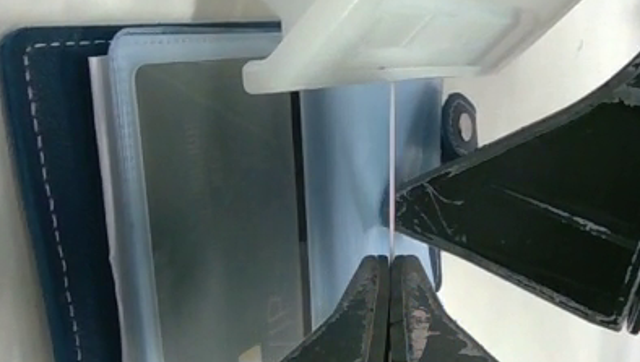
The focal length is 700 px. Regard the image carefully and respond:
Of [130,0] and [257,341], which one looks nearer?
[130,0]

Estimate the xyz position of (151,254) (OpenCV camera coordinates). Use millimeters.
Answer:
(-34, 15, 149)

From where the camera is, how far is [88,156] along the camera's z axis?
5.52 inches

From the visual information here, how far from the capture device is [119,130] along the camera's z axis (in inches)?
5.54

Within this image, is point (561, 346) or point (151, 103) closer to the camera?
point (151, 103)

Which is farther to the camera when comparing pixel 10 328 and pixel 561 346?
pixel 561 346

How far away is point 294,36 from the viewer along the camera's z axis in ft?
0.451

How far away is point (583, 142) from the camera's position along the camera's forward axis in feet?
0.610

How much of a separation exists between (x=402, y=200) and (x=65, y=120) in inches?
4.34

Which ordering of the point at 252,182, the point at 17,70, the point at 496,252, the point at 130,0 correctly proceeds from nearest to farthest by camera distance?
the point at 17,70, the point at 130,0, the point at 252,182, the point at 496,252

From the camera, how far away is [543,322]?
15.20 inches

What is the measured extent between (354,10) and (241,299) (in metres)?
0.077

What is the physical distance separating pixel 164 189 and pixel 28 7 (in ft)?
0.139

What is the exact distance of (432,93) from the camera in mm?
233

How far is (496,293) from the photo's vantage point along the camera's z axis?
32.4 centimetres

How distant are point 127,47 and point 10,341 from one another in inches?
2.28

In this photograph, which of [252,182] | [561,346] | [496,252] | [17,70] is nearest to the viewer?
[17,70]

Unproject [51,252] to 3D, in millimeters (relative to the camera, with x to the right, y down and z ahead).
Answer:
(-49, 13, 137)

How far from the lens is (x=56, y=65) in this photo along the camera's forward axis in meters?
0.134

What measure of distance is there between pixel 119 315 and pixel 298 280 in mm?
56

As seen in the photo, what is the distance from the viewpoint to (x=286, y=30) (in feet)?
0.480

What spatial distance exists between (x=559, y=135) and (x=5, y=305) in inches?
5.49

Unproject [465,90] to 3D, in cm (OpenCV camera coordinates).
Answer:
(6.0, -3.7, 28.3)
